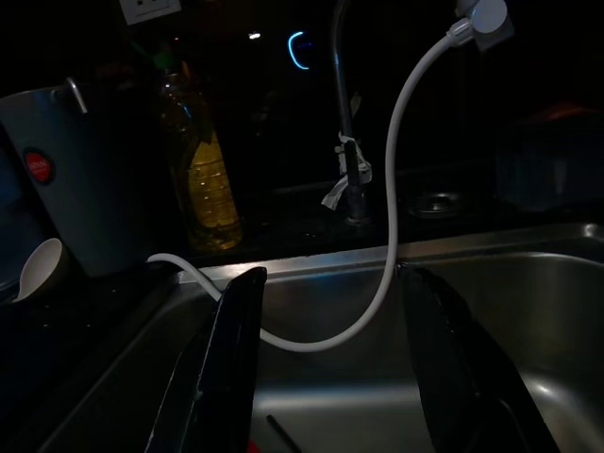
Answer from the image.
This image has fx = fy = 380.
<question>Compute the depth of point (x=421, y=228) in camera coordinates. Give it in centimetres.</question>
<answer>48.1 cm</answer>
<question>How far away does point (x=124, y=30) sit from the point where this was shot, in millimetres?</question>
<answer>524 mm</answer>
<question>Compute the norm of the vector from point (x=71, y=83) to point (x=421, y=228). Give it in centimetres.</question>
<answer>43.3 cm</answer>
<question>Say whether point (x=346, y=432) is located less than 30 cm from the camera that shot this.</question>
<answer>no</answer>
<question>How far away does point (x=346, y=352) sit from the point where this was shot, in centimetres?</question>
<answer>50.5 cm</answer>
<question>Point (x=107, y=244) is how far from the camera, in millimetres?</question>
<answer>500 mm</answer>
